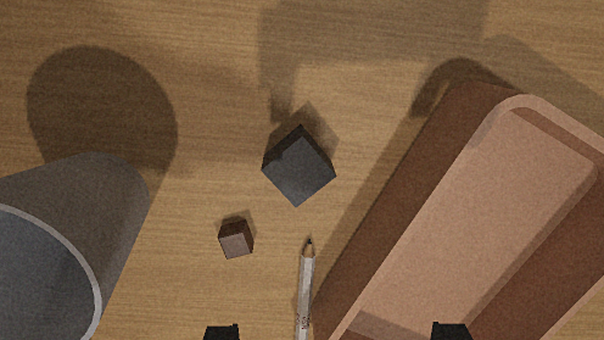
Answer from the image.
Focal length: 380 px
fingertips to the pencil, forward component along the tool axis only in metres?
0.128 m
What distance separates the cube at (235, 239) from the camera in metres?
0.263 m
Is the pencil on the left or right of the gripper as seen in the photo?
Left
Give me the side offset to the cube at (235, 239), measured from the fingertips. Give it in metres.
Left: 0.060 m
